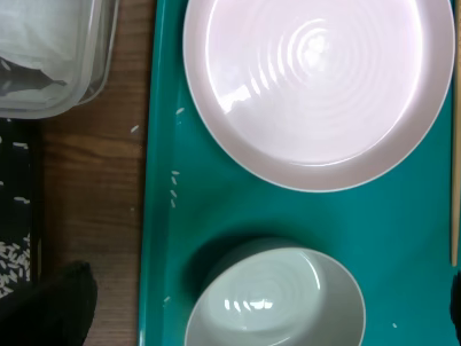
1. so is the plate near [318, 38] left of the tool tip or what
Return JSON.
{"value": false}
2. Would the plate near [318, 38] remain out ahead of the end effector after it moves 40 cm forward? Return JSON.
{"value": false}
